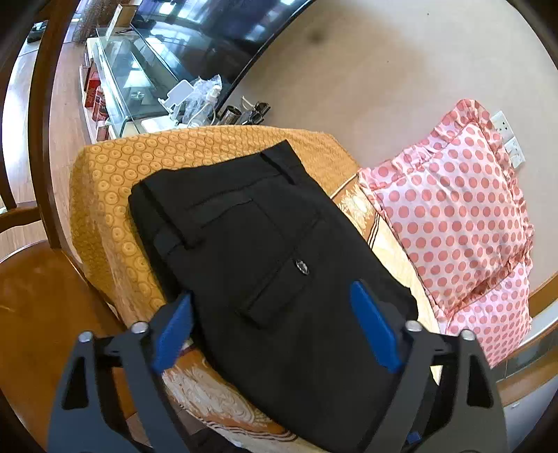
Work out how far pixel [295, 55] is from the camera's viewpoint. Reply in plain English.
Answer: Its depth is about 0.531 metres.
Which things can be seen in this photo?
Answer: There is a dark garment on a patterned orange sheet, pink patterned bedding, a glass-topped table with a plastic bag, part of a wooden chair, a wall socket and a dark gripper.
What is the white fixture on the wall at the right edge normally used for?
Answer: Plugging in electrical devices
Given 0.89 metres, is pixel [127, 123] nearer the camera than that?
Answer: Yep
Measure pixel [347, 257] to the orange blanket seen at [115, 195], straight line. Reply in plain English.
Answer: Somewhere around 0.211 metres.
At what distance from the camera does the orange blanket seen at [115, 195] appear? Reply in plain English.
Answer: The camera is 0.112 metres from the orange blanket seen at [115, 195].
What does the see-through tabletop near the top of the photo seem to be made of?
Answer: Glass
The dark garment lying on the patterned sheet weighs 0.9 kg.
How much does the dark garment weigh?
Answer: The dark garment weighs 0.9 kg.
